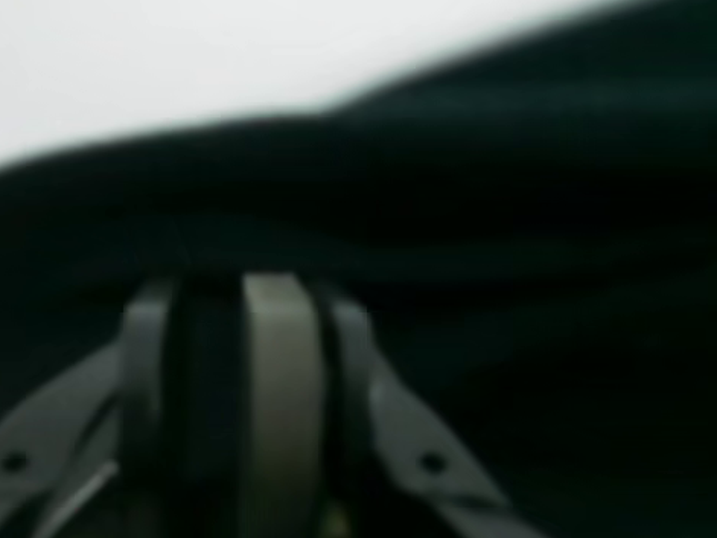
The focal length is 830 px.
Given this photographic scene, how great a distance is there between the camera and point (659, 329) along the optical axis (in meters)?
0.18

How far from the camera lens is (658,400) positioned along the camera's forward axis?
18.3 cm

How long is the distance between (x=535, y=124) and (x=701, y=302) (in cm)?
5.0

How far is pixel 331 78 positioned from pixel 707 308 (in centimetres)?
9.6

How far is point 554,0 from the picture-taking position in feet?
0.66

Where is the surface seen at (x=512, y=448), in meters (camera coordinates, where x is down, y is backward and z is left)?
(0.039, -0.181, -0.032)

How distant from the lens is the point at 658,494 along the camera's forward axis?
18.7cm

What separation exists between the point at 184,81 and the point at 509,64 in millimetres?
75

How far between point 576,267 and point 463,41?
60 millimetres

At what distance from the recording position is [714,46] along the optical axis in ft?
0.64

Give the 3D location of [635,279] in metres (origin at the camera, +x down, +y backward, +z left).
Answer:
(0.003, -0.179, -0.055)

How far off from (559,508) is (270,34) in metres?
0.13

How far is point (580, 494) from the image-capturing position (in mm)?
184

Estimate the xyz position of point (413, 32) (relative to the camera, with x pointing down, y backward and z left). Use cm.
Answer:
(-5.3, -20.2, -1.1)

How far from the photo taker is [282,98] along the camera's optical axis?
0.666 feet

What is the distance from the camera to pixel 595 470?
184 mm

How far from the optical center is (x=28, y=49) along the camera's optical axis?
208 millimetres
